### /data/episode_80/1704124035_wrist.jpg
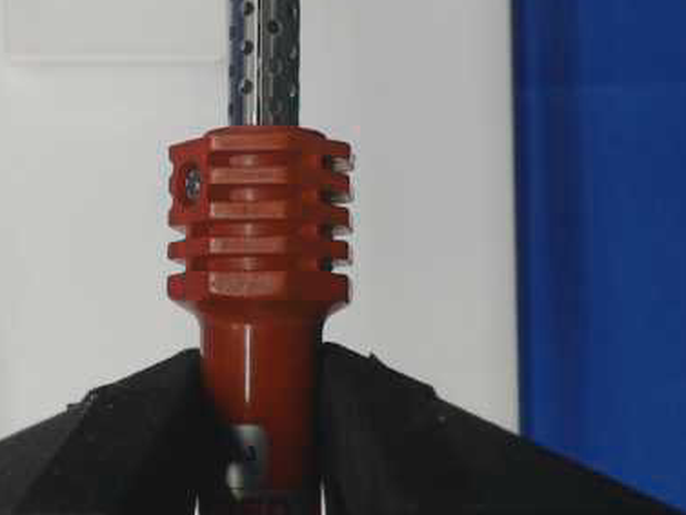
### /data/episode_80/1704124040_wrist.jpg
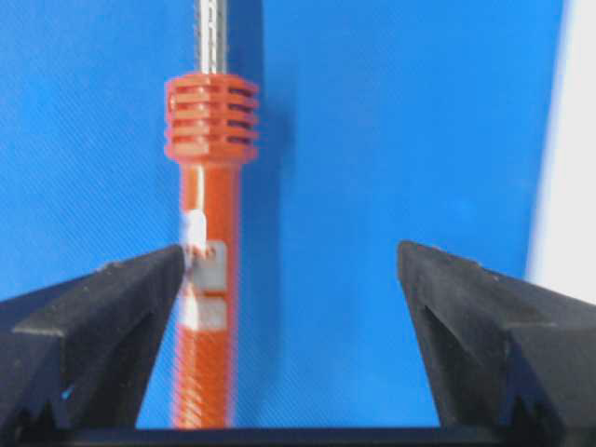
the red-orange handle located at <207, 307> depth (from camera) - 15.9cm
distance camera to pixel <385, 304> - 19.1cm
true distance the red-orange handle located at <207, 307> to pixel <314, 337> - 4.5cm
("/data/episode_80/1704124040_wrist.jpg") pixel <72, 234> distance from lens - 18.3cm
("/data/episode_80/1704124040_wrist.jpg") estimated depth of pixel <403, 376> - 19.4cm
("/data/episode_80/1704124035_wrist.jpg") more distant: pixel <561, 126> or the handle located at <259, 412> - Pixel <561, 126>
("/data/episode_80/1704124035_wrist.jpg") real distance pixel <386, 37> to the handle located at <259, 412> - 19.8cm
